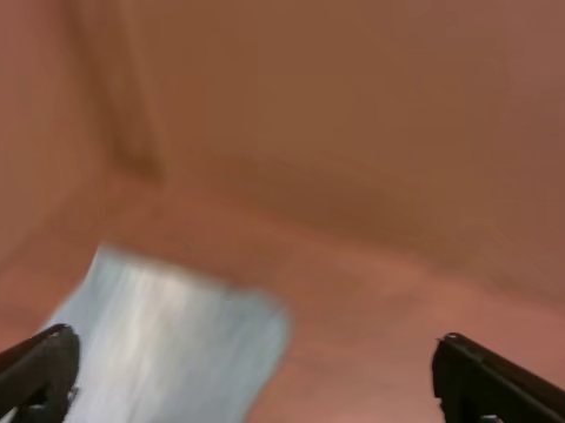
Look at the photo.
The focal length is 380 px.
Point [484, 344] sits 450 mm from the camera.
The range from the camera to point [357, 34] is 340 mm.
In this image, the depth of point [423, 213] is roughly 455 mm.
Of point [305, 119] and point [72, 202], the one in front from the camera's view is point [305, 119].
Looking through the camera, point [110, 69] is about 467 mm away.
